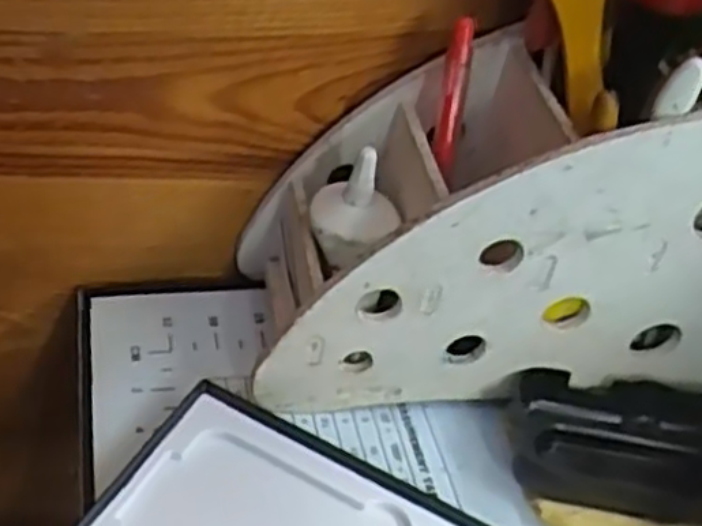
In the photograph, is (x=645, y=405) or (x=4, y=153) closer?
(x=4, y=153)

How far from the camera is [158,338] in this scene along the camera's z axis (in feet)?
1.22

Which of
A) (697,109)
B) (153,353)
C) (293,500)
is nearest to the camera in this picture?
(697,109)

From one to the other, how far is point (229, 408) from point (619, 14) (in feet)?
0.64

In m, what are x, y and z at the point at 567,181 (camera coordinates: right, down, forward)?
(0.069, -0.026, 0.303)

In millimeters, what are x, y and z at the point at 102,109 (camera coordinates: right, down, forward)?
(-95, -59, 338)

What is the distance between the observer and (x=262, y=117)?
0.36 m

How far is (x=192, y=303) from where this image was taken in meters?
0.39

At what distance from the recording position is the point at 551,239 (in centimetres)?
32.0

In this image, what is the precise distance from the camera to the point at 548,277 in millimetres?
333

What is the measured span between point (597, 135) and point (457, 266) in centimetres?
6.3

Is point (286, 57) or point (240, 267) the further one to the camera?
point (240, 267)

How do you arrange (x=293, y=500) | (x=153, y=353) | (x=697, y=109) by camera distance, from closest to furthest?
(x=697, y=109)
(x=293, y=500)
(x=153, y=353)

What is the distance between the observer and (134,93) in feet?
1.10

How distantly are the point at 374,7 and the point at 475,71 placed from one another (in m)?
0.05

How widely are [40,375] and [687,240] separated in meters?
0.29

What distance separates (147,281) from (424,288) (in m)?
0.14

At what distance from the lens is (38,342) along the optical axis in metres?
0.41

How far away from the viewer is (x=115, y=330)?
0.37m

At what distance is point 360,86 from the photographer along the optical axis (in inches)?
14.00

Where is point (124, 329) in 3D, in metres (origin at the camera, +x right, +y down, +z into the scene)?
(-0.095, 0.028, 0.373)

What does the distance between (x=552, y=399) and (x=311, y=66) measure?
16.0 cm
